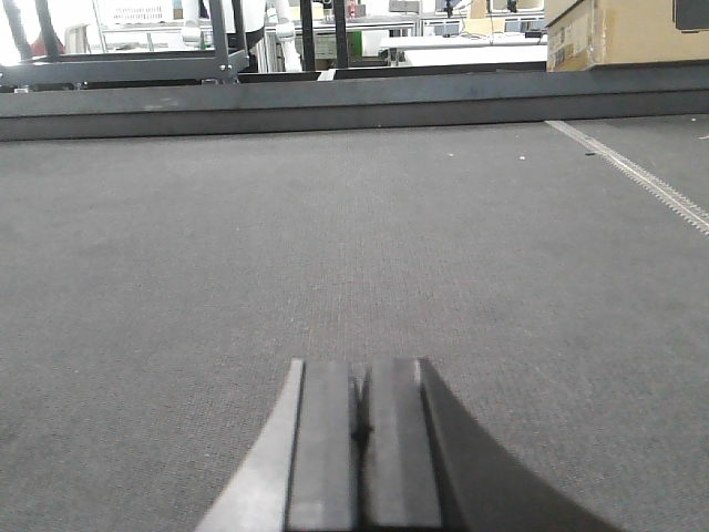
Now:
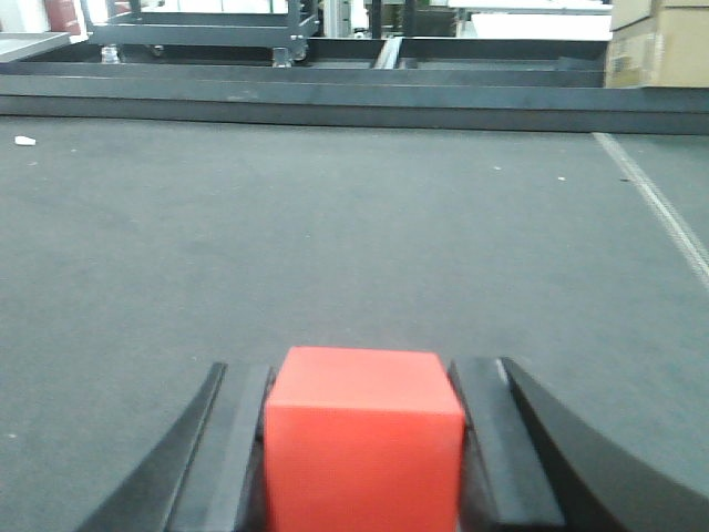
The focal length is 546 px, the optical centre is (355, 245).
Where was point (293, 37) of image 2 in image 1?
[222, 67]
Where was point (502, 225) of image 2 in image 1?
[467, 202]
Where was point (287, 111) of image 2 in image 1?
[214, 119]
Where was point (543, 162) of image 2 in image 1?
[499, 146]
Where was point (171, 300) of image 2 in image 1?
[53, 309]
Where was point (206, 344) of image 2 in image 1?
[96, 353]
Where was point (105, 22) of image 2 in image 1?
[17, 63]
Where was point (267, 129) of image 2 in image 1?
[192, 139]
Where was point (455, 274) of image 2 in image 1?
[421, 251]
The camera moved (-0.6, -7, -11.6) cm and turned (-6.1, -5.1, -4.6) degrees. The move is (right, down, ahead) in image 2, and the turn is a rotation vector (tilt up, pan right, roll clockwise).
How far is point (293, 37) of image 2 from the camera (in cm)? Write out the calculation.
Match in image 1: (222, 67)
Lens distortion: small
Corrected for the turn = (222, 67) rotated by (6.1, 5.1, 4.6) degrees = (285, -5)
Parallax in y = -5 - 37 = -42 px
Pixels from centre = -5 - 245 = -250 px
Depth = (focal length * move down - pixels from centre * move ahead) / parallax = (546 * (-7) - (-250) * (-11.6)) / (-42) = (-3822 - 2900) / (-42) = -6722 / (-42) = 160.0 cm
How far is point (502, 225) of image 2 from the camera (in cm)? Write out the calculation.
Match in image 1: (467, 202)
Lens distortion: small
Corrected for the turn = (467, 202) rotated by (6.1, 5.1, 4.6) degrees = (526, 153)
Parallax in y = 153 - 225 = -72 px
Pixels from centre = 153 - 245 = -92 px
Depth = (focal length * move down - pixels from centre * move ahead) / parallax = (546 * (-7) - (-92) * (-11.6)) / (-72) = (-3822 - 1067.2) / (-72) = -4889.2 / (-72) = 67.9 cm
